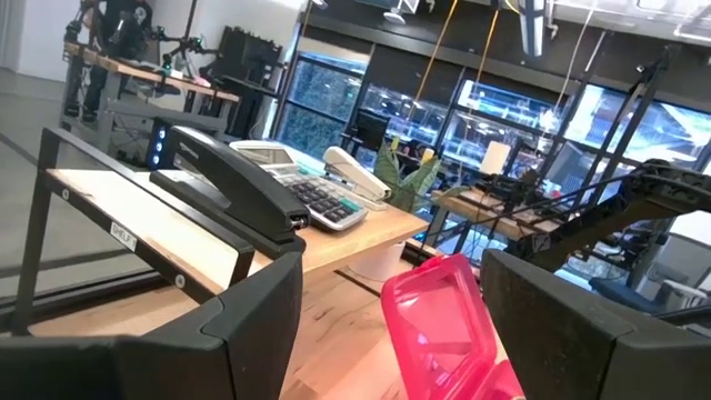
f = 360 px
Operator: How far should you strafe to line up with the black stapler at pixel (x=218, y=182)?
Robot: 5.0 in to the left.
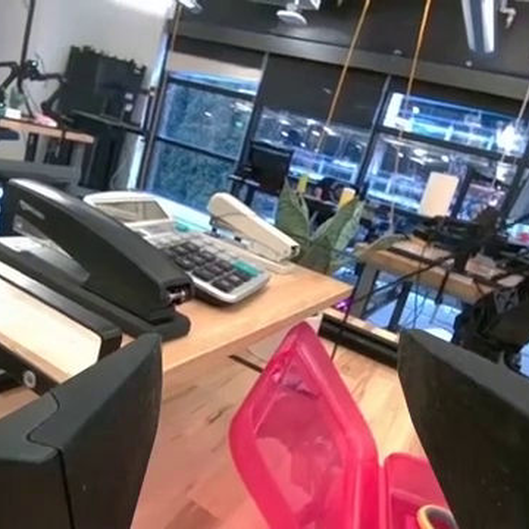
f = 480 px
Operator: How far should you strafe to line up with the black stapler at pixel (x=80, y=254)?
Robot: 4.2 in to the left.
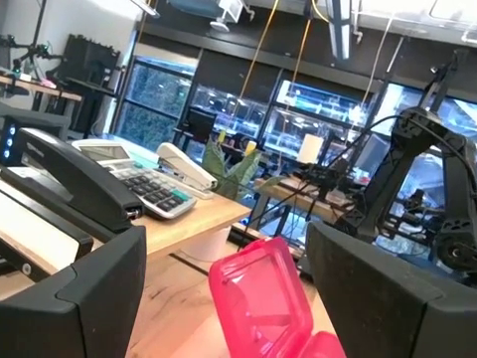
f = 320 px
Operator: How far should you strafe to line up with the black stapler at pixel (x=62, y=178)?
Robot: 5.3 in to the left.
